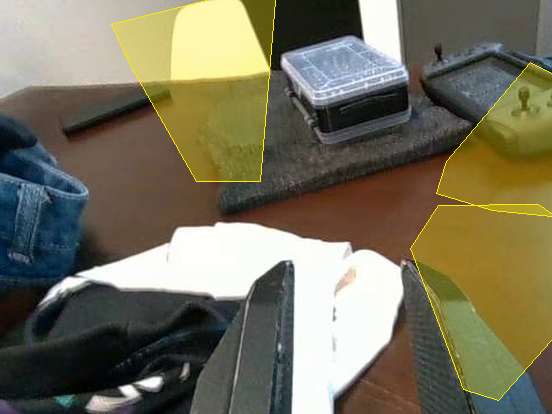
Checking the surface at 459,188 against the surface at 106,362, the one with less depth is the surface at 106,362.
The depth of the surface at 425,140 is 0.399 metres.
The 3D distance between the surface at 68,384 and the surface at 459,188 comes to 0.291 metres.
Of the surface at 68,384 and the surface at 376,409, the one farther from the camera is the surface at 376,409.
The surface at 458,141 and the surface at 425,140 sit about 0.028 metres from each other.
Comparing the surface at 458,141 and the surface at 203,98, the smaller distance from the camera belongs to the surface at 458,141.
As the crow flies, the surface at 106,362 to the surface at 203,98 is 0.562 metres.
